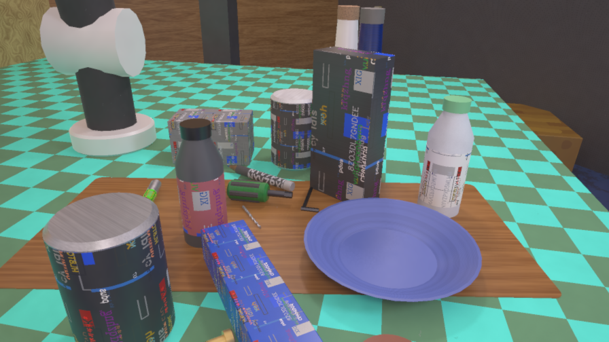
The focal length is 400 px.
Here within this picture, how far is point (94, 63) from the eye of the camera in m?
0.597

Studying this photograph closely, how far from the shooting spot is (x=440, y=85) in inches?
44.66

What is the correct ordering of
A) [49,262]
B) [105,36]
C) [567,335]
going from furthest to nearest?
[105,36], [49,262], [567,335]

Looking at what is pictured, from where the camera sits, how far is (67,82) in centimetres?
108.9

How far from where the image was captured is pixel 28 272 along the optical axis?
0.389 meters

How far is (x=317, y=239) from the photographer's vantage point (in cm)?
41.8

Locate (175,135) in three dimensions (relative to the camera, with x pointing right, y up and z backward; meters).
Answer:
(-0.193, 0.053, -0.602)

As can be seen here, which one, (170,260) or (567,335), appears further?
(170,260)

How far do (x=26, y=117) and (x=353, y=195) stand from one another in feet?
2.340

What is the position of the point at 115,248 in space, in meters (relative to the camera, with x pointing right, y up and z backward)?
(-0.121, -0.049, -0.257)

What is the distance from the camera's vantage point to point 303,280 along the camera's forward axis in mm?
385

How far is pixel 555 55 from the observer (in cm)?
229.3

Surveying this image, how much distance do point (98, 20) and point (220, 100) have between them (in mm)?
389

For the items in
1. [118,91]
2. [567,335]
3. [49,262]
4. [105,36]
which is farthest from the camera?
[118,91]

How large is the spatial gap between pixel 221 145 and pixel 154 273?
34.0 cm

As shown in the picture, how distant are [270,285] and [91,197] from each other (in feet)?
0.504

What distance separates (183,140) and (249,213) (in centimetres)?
13.6

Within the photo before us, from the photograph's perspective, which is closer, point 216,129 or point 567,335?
point 567,335

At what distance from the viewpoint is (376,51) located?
0.507 m

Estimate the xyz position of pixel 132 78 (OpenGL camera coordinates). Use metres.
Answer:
(-0.492, 0.265, -1.147)

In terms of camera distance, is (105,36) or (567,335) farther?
(105,36)

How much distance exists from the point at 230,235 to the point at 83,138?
1.249 ft

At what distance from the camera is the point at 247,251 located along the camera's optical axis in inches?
14.42
